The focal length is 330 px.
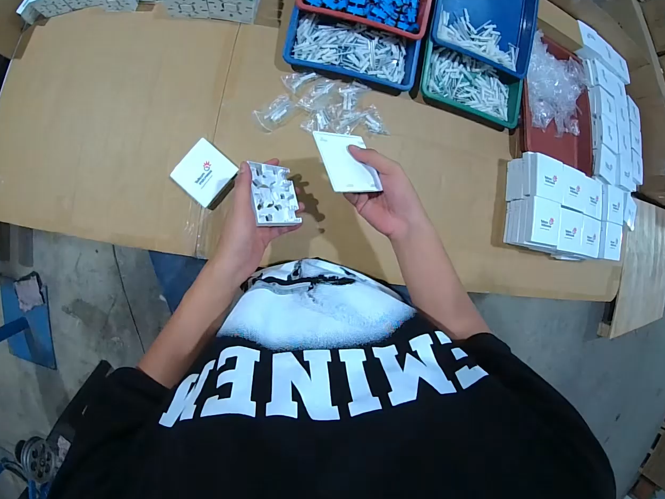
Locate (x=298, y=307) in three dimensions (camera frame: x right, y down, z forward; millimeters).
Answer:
(-39, 68, 374)

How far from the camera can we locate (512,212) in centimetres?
59.9

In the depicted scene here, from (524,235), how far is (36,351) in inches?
79.09

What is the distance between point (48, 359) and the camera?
1099mm

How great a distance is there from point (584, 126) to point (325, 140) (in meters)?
0.73

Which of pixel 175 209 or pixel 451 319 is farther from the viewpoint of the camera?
pixel 175 209

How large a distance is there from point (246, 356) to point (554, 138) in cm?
82.1

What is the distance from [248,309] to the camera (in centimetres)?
36.7

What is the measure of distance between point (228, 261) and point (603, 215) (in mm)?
790

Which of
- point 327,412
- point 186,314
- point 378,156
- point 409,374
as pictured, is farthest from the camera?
point 378,156

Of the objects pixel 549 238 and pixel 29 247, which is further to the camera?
pixel 29 247

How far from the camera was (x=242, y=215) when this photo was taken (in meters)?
0.38

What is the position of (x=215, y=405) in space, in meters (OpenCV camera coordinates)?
(-0.094, 0.130, 0.236)

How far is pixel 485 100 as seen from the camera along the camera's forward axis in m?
0.58

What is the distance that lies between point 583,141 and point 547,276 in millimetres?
369

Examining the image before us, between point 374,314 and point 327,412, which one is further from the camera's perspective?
point 374,314

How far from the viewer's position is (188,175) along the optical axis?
48.8 centimetres

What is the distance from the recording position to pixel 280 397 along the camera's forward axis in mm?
250

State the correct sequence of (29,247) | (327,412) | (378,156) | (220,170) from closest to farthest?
(327,412)
(378,156)
(220,170)
(29,247)

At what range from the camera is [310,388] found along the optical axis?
26.5cm

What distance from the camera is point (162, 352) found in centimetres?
36.1

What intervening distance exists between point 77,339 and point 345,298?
1431 millimetres

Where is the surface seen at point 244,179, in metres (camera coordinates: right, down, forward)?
(-0.109, -0.087, 0.392)
